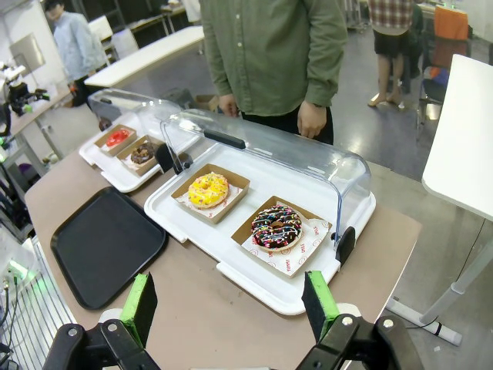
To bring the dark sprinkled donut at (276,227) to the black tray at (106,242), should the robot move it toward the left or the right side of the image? left
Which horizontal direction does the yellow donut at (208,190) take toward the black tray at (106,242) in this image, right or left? left
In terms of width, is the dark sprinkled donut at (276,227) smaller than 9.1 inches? yes
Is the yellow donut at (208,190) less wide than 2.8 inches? no
